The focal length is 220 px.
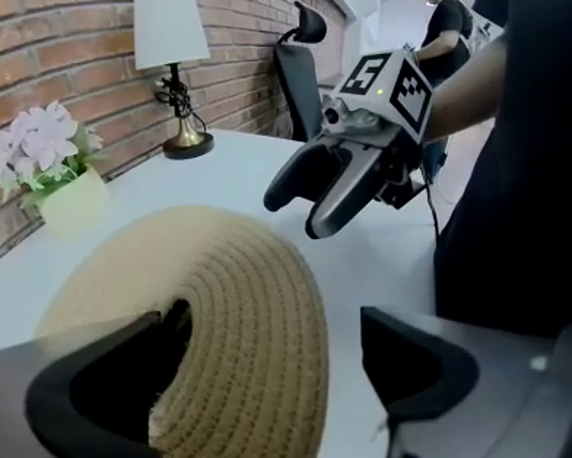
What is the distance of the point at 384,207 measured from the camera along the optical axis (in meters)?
0.356

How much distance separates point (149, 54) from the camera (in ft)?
0.953

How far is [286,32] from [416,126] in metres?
1.056

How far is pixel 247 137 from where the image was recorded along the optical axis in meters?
0.558

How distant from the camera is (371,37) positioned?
196.7 cm

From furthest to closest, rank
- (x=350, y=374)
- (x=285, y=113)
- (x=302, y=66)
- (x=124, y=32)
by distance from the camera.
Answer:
(x=285, y=113)
(x=302, y=66)
(x=124, y=32)
(x=350, y=374)

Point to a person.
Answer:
(447, 24)

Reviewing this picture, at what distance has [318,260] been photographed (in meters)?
0.275

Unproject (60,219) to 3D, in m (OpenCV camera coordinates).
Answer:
(-0.349, -0.005, 0.243)

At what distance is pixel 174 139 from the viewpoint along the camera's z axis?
1.529 feet

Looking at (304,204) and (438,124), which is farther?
(304,204)

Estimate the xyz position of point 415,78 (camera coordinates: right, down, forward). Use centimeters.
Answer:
(12.1, -13.3, 16.1)

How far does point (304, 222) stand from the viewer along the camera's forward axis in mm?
322

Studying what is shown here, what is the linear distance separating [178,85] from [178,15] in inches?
5.92

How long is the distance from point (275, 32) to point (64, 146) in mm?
1053

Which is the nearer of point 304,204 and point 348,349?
point 348,349

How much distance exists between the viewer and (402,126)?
169 millimetres

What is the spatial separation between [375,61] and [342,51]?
2660 millimetres
